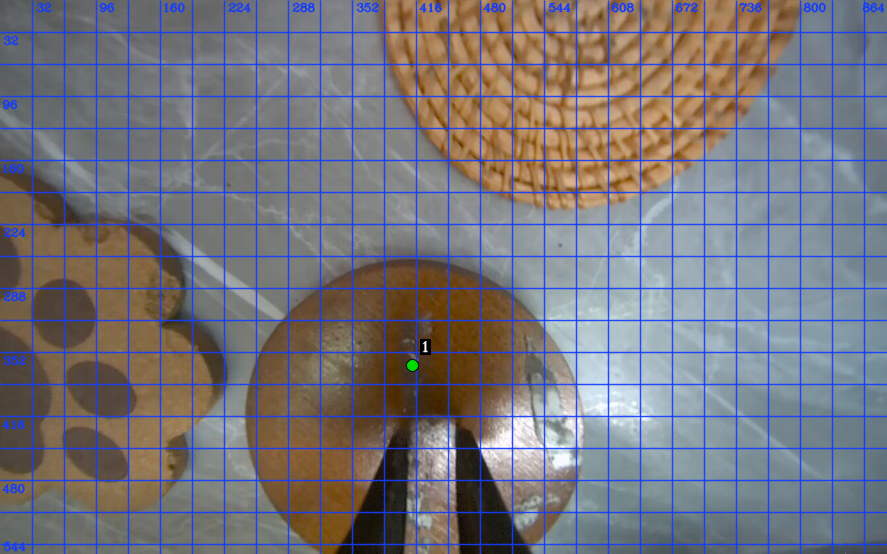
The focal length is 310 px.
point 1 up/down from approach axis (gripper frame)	2.1 cm up.
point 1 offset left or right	0.5 cm left.
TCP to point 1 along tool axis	1.2 cm.
